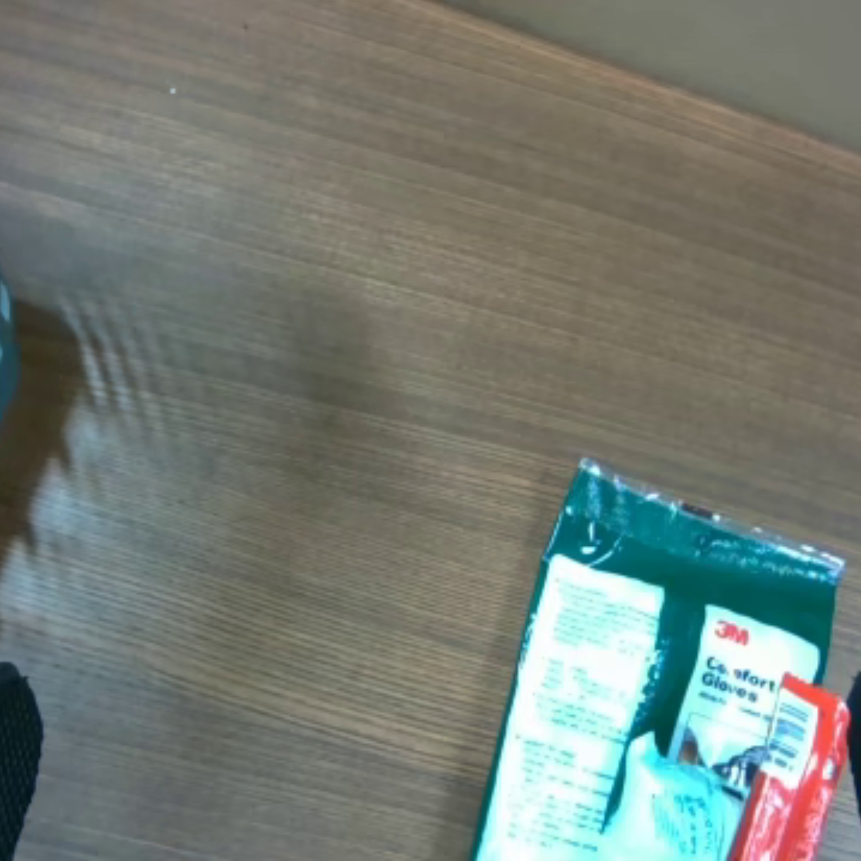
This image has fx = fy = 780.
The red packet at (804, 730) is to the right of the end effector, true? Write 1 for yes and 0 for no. 1
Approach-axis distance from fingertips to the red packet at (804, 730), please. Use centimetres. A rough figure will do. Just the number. 17
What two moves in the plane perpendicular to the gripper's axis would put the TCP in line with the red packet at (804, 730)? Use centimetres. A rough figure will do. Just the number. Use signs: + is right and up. (16, -19)
